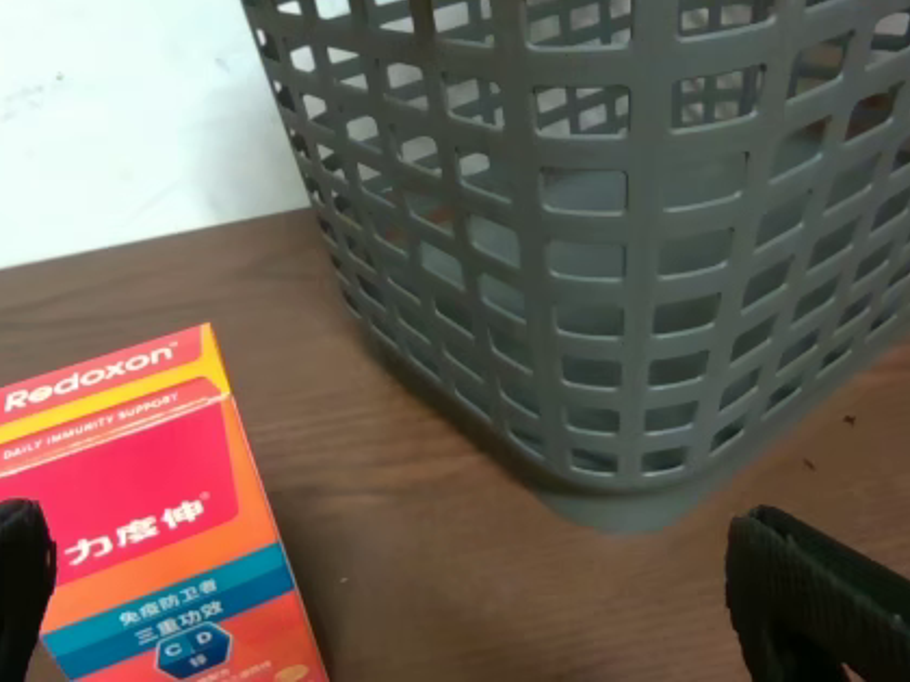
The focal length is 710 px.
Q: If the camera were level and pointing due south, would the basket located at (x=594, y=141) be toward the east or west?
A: west
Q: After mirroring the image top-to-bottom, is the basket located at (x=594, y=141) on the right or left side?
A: right
